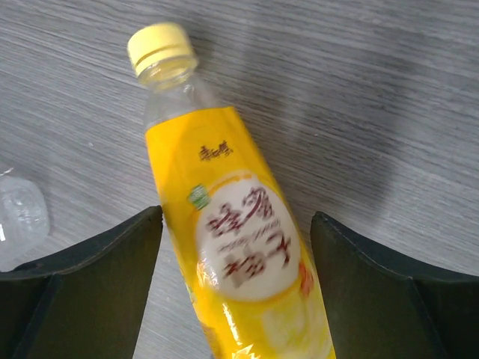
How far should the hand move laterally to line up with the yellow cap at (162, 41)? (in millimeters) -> 36 left
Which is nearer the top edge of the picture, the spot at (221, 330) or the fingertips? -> the fingertips
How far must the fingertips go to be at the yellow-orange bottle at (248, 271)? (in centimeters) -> 3.0
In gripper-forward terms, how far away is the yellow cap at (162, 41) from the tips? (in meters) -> 0.059
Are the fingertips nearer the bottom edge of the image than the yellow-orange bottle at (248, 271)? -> no
